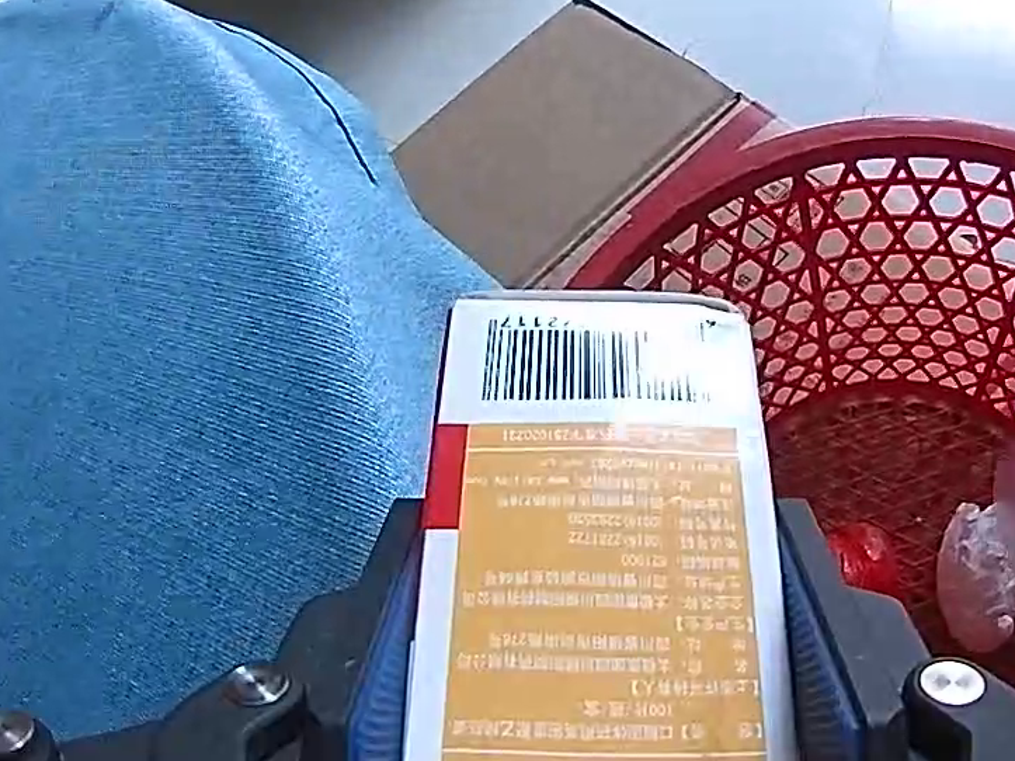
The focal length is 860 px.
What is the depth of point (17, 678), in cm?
19.6
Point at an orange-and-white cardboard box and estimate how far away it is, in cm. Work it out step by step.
Pixel: (601, 574)
Edge pixels: (420, 569), (781, 576)
Span in the image = sqrt((781 - 420)**2 + (576 - 569)**2) = 361 px
True span ~ 4.5 cm
Distance = focal length * true span / span in the image = 860 * 4.5 / 361 = 10.7 cm
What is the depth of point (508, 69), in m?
0.483
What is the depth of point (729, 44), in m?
1.021
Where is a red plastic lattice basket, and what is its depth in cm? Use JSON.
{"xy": [889, 236], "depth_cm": 28.9}
